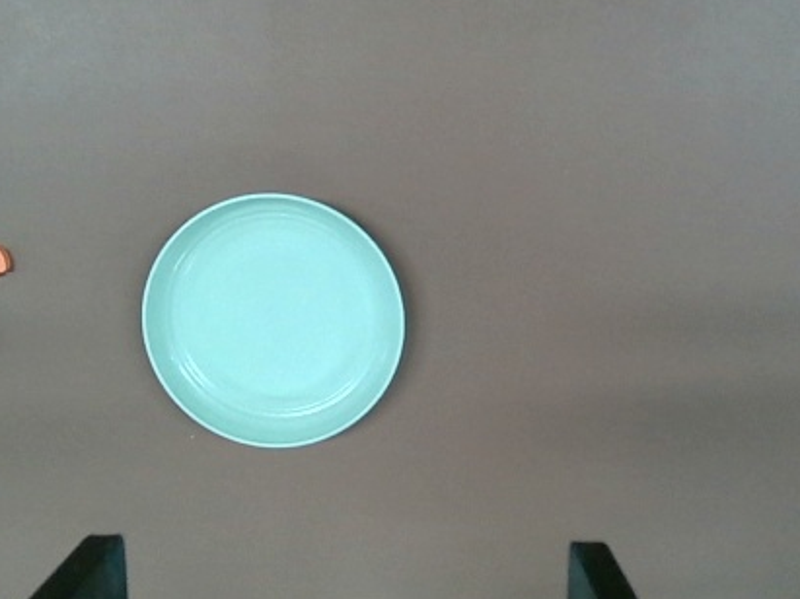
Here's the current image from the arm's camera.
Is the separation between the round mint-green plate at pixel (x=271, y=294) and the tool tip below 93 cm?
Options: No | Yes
Yes
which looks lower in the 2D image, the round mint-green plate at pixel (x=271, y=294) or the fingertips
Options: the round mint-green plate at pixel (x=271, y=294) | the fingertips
the fingertips
